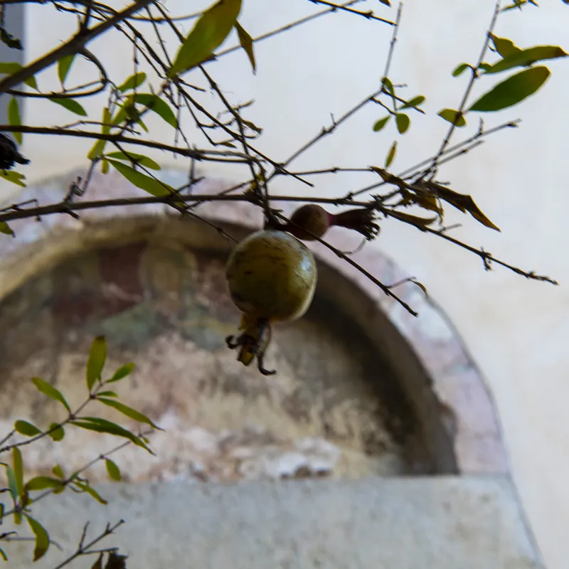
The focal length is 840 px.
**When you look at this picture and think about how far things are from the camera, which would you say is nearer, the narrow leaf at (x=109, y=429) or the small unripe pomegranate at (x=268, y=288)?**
The small unripe pomegranate

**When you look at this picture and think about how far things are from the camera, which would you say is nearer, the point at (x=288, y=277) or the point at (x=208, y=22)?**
The point at (x=208, y=22)

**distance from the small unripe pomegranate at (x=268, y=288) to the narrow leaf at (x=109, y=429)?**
18.6 cm

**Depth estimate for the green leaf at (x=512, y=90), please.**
44.2 cm

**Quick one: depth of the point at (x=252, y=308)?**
45.0 cm

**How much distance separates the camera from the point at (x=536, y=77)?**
43.4 cm

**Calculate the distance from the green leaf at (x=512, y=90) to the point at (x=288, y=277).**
15.3 cm

